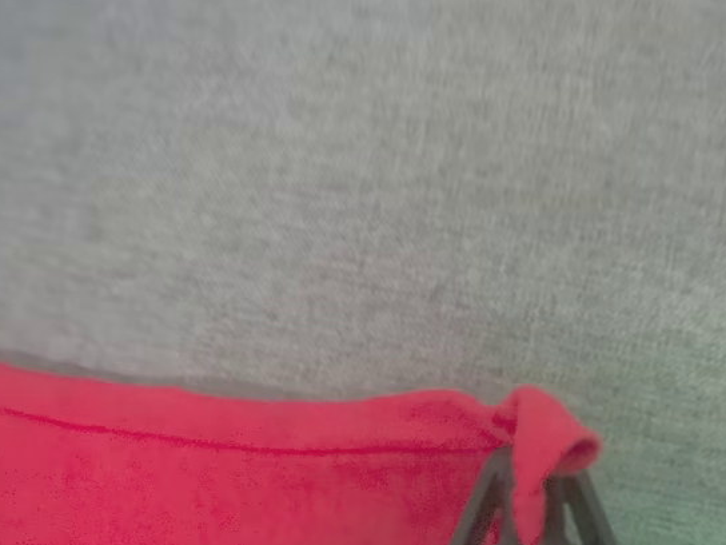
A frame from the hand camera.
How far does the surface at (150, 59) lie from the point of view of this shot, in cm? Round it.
17 cm
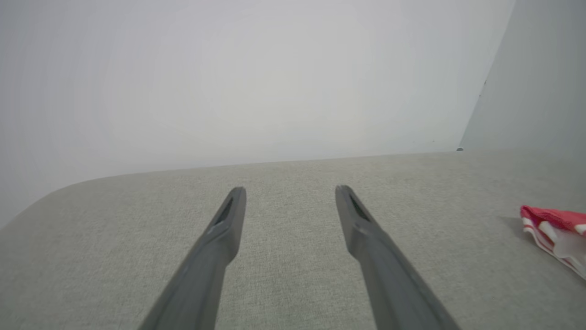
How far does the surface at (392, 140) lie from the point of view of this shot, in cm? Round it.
68 cm
